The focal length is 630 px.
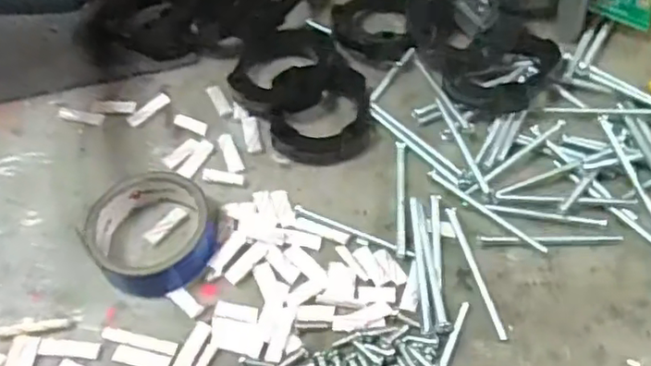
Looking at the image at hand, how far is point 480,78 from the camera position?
32.5 centimetres

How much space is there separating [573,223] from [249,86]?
16.9 centimetres

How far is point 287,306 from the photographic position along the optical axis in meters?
0.262

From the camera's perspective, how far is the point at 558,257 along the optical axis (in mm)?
275

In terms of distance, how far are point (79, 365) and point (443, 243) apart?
0.159m

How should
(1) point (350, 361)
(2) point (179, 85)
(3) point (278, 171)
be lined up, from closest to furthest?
(1) point (350, 361)
(3) point (278, 171)
(2) point (179, 85)

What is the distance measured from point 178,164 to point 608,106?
0.712ft

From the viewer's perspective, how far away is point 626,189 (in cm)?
29.1

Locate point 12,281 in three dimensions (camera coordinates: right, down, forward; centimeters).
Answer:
(-13.7, 4.3, 27.6)

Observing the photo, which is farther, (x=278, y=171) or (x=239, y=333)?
(x=278, y=171)

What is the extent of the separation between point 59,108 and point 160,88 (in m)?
0.052

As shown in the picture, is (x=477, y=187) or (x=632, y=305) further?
(x=477, y=187)

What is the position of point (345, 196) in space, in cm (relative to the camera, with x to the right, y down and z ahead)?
(0.9, 0.6, 29.7)

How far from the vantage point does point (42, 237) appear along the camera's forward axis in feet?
0.950

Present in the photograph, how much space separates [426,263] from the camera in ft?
0.882

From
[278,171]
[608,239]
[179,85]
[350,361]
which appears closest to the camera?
[350,361]

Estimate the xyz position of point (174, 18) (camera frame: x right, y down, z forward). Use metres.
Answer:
(-0.082, -0.090, 0.343)

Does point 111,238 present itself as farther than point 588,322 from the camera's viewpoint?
Yes

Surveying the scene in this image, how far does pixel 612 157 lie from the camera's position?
0.286 m

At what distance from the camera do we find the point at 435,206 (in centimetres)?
28.5

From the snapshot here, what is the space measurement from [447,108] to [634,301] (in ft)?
0.397

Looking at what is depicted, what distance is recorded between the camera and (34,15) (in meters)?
0.364
